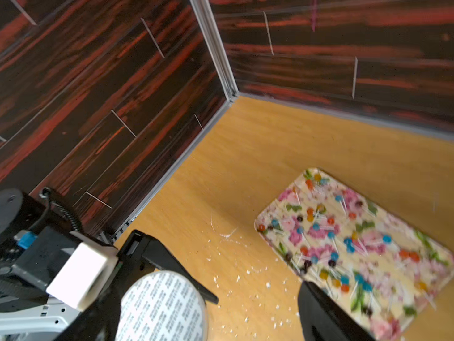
How far do I need to slide sideways to line up with the flowered tray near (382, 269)?
A: right by 12.7 inches
B: left by 12.7 inches
Answer:
A
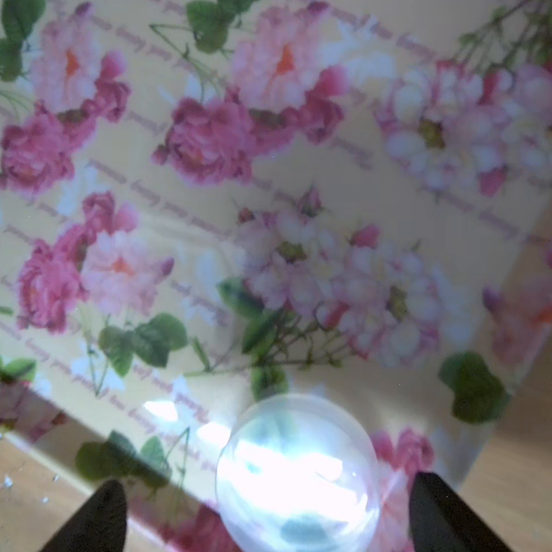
How far do I need to slide sideways to line up with the flowered tray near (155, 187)?
A: right by 1.6 inches
B: left by 1.6 inches
Answer:
B
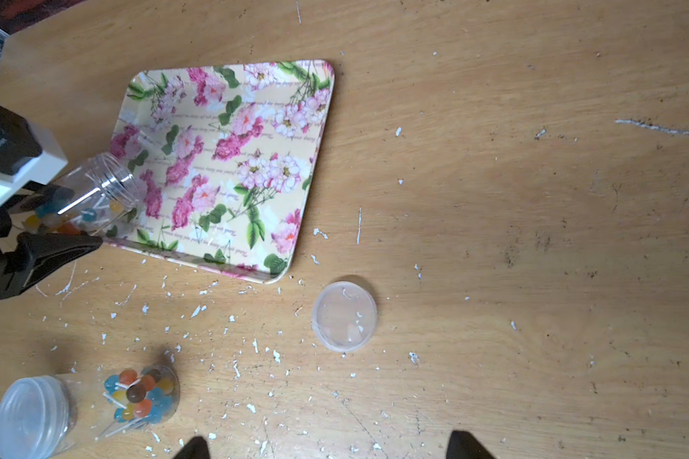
How far do I need to slide sideways to line up with the lid near (33, 412)?
A: left by 8.0 inches
B: right by 8.0 inches
Answer:
A
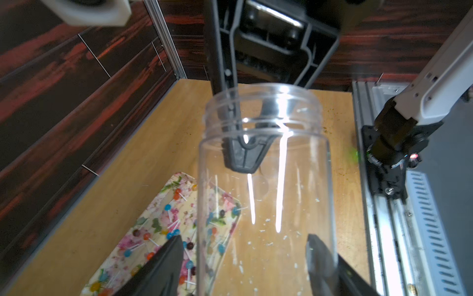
How far do I need to slide sideways to line up with the flowered tray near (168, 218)?
A: left by 6.8 inches
B: right by 6.8 inches
Answer:
A
